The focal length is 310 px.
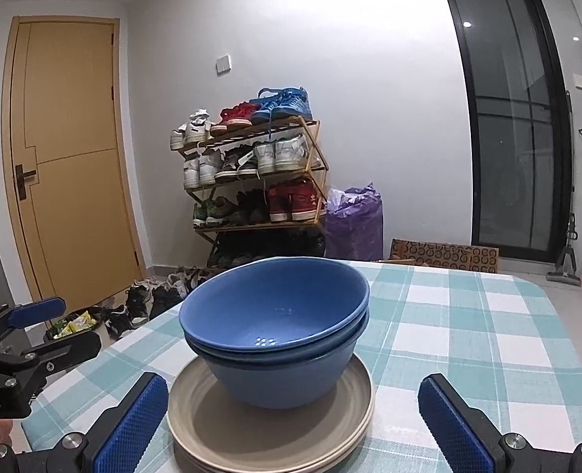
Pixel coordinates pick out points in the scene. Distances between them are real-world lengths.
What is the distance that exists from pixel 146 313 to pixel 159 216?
86.5cm

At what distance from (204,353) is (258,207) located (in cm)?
118.6

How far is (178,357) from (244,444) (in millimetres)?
206

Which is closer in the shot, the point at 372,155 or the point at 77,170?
the point at 372,155

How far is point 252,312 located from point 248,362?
138 millimetres

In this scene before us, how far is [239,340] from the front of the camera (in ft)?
0.982

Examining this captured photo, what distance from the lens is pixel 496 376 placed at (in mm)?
267

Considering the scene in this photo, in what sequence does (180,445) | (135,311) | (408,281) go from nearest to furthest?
(180,445) < (408,281) < (135,311)

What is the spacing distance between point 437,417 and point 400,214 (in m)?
1.310

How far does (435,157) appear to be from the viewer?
1170 millimetres

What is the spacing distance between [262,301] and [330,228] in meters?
0.833

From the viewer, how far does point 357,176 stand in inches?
53.20

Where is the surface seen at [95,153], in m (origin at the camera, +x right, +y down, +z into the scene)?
(-1.352, -0.647, 1.779)

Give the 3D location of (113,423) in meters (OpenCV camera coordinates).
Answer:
(-0.053, 0.052, 0.066)

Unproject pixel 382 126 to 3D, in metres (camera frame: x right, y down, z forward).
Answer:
(0.390, -0.493, 1.237)

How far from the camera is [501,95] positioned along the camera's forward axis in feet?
4.684

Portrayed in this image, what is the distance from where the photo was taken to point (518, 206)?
1549mm

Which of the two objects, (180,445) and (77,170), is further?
(77,170)

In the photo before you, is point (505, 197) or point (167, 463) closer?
point (167, 463)

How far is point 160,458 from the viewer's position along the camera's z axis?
0.210 meters

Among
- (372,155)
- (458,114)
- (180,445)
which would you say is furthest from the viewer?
(372,155)

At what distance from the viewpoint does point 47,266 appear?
1476mm

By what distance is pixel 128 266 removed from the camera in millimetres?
2059
